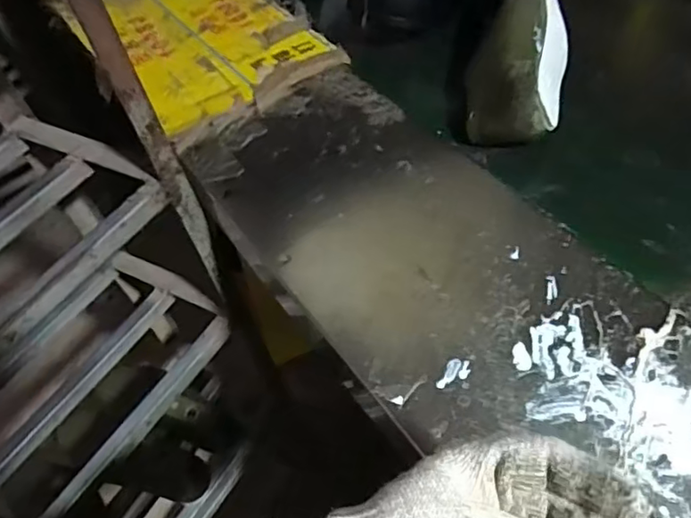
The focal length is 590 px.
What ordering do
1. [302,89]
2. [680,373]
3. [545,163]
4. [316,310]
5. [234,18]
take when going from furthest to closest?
[234,18]
[302,89]
[545,163]
[316,310]
[680,373]

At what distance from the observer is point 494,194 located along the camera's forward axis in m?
0.529

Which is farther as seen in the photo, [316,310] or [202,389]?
[202,389]

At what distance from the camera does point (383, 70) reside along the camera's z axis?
0.787 meters

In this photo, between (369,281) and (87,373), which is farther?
(87,373)

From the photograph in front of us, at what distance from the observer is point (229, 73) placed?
2.330 ft

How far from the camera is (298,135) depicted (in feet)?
2.061

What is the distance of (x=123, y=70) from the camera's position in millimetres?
501

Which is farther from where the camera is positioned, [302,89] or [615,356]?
[302,89]

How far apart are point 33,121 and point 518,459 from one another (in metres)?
0.644

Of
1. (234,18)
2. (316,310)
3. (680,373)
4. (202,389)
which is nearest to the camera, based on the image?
(680,373)

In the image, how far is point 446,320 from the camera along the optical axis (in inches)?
17.38

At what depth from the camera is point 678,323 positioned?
0.413 meters

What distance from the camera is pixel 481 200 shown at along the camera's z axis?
1.724 ft

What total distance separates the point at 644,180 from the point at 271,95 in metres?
0.393

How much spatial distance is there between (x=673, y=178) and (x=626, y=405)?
0.263 meters

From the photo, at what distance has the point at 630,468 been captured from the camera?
345 millimetres

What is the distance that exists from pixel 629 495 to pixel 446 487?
2.94 inches

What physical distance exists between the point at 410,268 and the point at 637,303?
17.7 centimetres

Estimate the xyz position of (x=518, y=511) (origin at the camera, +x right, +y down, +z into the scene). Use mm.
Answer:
(78, 114, 250)

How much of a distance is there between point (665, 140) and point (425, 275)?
294 millimetres

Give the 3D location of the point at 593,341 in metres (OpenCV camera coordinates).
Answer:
(0.182, 0.061, 0.413)

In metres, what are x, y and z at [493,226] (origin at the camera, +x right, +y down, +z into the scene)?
(0.127, -0.025, 0.495)
